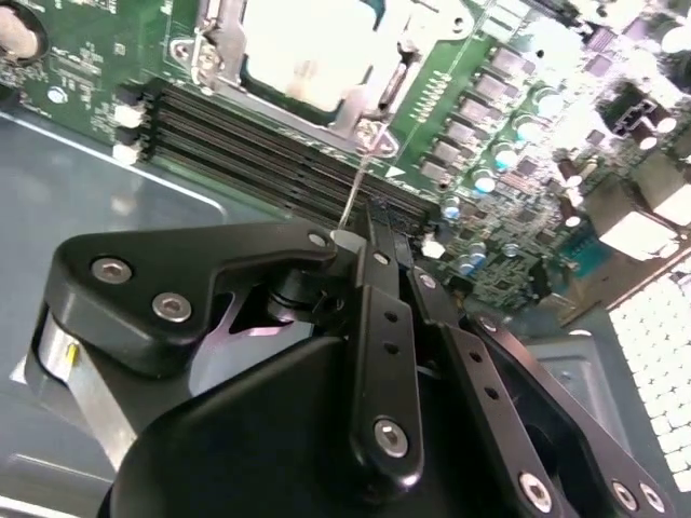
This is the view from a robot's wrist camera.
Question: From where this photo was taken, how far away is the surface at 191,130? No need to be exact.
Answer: 196 millimeters

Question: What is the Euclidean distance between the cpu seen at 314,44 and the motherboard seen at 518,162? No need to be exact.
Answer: 99 millimeters

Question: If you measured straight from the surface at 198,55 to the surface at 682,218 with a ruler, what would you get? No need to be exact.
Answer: 199 millimeters

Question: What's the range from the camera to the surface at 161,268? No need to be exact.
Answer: 77 millimeters

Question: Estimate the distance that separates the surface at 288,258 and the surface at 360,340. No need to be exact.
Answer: 30 millimeters

